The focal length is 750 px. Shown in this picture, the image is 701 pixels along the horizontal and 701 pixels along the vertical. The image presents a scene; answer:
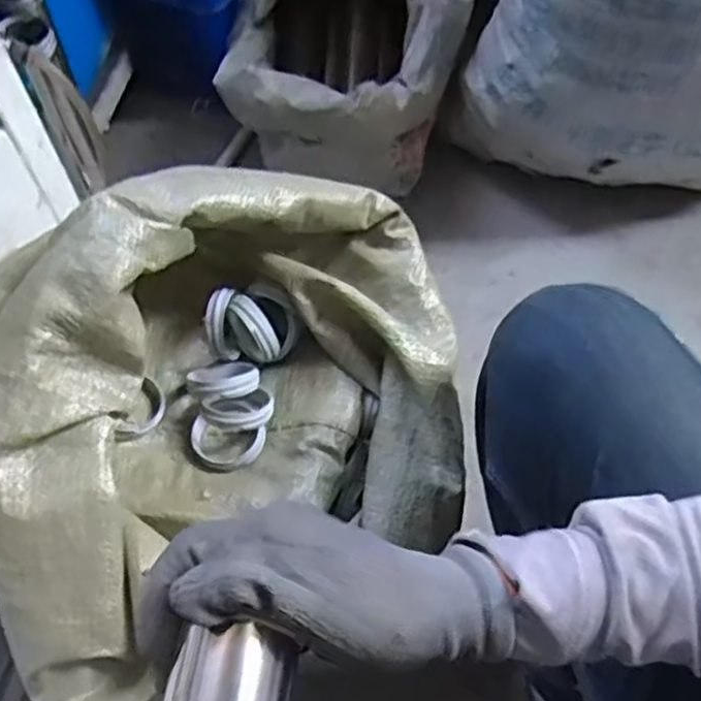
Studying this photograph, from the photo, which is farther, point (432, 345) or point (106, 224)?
point (432, 345)

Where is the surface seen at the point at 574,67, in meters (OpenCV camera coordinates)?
(0.269, -0.332, 0.954)

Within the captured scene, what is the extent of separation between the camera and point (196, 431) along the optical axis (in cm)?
62.3

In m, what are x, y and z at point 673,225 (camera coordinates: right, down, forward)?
(0.464, -0.173, 1.106)

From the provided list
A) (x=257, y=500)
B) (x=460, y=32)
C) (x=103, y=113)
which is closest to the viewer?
(x=257, y=500)

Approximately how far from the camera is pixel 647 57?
36.02 inches

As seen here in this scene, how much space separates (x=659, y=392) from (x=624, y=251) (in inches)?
27.39

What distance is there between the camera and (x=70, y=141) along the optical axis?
92.6cm

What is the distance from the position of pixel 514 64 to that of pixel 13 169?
0.651m

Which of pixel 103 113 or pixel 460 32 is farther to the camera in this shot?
pixel 103 113

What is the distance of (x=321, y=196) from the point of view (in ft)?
1.998

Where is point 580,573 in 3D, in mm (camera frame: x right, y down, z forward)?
(102, 99, 320)

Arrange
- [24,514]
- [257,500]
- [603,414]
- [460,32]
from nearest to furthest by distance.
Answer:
[603,414] → [24,514] → [257,500] → [460,32]

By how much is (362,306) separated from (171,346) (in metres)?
0.177

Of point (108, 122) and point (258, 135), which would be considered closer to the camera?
point (258, 135)

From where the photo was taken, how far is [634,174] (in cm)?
106.3

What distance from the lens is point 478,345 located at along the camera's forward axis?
0.997 meters

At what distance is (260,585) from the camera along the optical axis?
282 millimetres

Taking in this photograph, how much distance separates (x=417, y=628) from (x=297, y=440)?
0.321 meters

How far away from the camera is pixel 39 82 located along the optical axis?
87.6 centimetres

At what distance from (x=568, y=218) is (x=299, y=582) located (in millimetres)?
982

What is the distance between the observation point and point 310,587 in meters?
0.283

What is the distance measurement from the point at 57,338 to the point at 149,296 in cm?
18.1
